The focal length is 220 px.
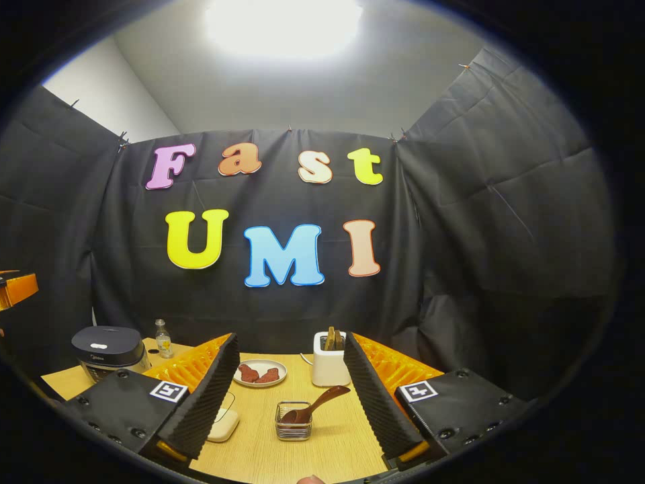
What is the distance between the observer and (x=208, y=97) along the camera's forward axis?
1.844m

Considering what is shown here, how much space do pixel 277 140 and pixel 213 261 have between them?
85.1cm

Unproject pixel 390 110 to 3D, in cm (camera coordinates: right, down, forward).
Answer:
(85.3, -171.8, 195.8)

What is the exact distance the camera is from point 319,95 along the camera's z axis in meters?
1.902

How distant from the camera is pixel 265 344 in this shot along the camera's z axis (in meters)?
0.862

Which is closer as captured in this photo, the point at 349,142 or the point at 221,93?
the point at 349,142

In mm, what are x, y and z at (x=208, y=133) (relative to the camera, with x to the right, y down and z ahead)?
(-668, -771, 1018)

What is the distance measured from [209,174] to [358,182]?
2.688 ft

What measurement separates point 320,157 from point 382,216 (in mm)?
504

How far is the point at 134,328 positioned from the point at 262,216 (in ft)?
3.396

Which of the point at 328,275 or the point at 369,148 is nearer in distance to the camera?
the point at 328,275

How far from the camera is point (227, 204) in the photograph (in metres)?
0.967

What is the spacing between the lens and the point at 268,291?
916 mm

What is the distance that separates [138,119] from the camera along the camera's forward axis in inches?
56.65

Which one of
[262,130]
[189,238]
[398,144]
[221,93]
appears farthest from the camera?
[221,93]

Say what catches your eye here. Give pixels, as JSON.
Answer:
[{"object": "wire chopstick holder", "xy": [293, 430]}]

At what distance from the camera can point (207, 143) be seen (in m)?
1.005

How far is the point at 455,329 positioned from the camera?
776 mm
